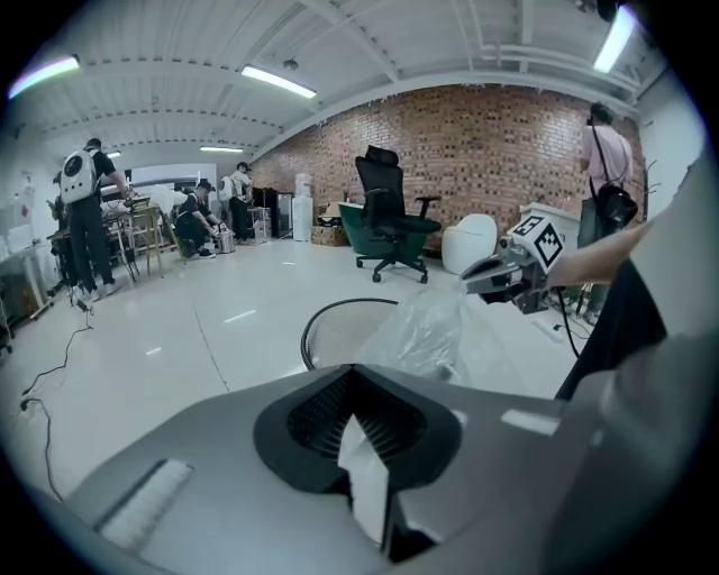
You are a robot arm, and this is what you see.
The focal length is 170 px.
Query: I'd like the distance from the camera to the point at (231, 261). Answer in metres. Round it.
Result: I'd say 1.72 metres.
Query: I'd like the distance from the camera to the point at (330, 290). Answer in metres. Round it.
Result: I'd say 1.06 metres.
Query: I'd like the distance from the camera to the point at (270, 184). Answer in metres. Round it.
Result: I'd say 3.95 metres.
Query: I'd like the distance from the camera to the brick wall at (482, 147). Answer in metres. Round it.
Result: I'd say 1.39 metres.
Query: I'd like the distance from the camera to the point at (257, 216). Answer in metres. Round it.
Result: I'd say 3.85 metres.
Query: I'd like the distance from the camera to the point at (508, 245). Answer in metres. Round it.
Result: I'd say 0.23 metres.
